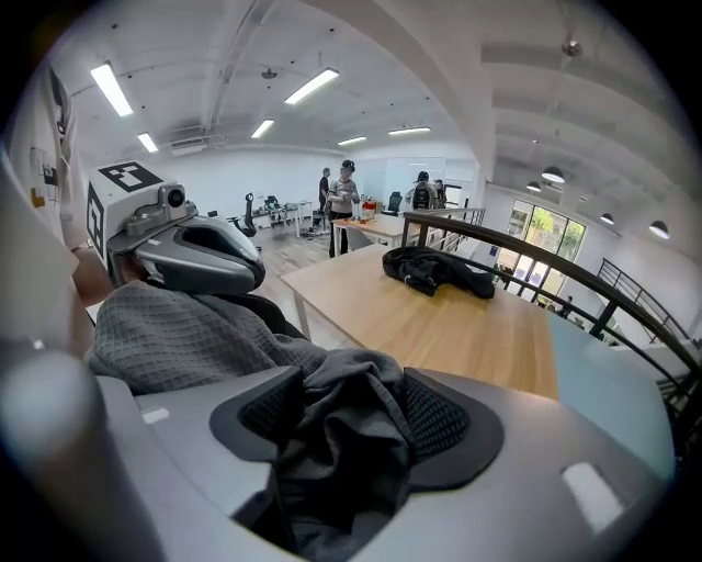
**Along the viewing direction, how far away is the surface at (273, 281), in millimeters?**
It's roughly 2521 mm from the lens.

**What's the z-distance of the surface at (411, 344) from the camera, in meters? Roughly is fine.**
Looks like 0.49 m.

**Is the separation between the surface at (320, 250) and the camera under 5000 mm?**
Yes

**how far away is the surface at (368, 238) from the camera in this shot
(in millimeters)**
Looks like 1667 mm.

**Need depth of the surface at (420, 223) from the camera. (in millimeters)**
Roughly 1134 mm.

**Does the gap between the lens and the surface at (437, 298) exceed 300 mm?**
Yes

